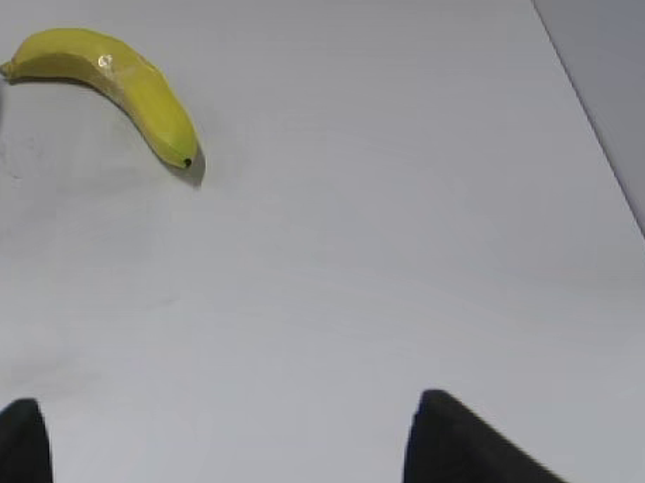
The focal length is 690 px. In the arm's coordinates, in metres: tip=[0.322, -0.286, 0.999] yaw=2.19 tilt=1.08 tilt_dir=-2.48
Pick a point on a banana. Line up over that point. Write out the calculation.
Banana: pixel (113, 85)
Spot straight below the gripper: below the picture
Error right in the picture ≈ -0.088 m
Error up in the picture ≈ 0.360 m
Picture right, in the arm's axes = (cos(yaw), sin(yaw)) = (cos(2.19), sin(2.19)) = (-0.580, 0.814)
Picture up, in the arm's axes = (-sin(yaw), cos(yaw)) = (-0.814, -0.580)
Move = error right × picture right + error up × picture up = -0.088 × (-0.580, 0.814) + 0.360 × (-0.814, -0.580) = (-0.242, -0.280) m
Goal = tip + move = (0.322, -0.286) + (-0.242, -0.280) = (0.080, -0.566) m
Distance to move = √((-0.242)² + (-0.280)²) = 0.370 m
Lined up before the move (within 0.02 m)? 0.370 ≥ 0.02, so no
